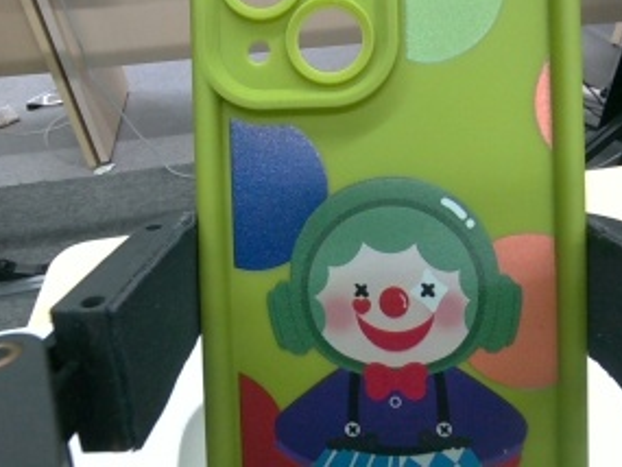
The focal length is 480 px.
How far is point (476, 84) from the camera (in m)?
0.089
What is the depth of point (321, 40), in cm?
154.8
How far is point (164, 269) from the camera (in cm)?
7.6
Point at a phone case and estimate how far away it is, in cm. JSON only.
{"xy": [387, 145], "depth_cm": 8.9}
